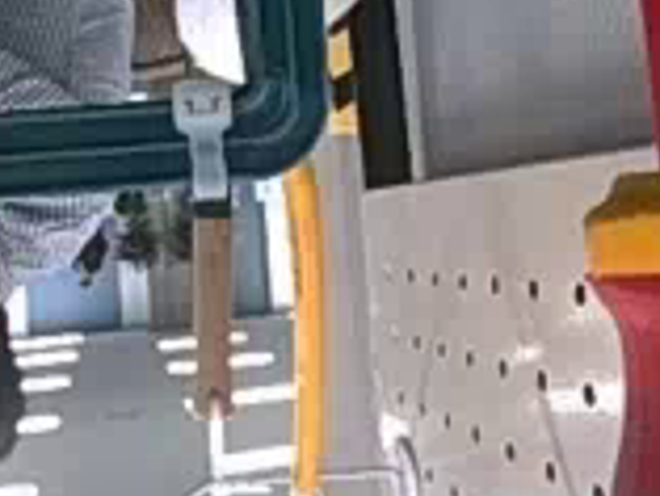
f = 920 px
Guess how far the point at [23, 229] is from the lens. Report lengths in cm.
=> 104.4 centimeters
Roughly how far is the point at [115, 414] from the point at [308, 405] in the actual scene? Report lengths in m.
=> 4.197 meters
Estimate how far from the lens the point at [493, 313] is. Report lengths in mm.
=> 325 millimeters
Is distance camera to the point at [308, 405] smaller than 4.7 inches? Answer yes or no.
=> No
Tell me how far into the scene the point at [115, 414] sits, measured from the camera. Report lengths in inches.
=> 168.0 inches
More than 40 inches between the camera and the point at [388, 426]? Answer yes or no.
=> No
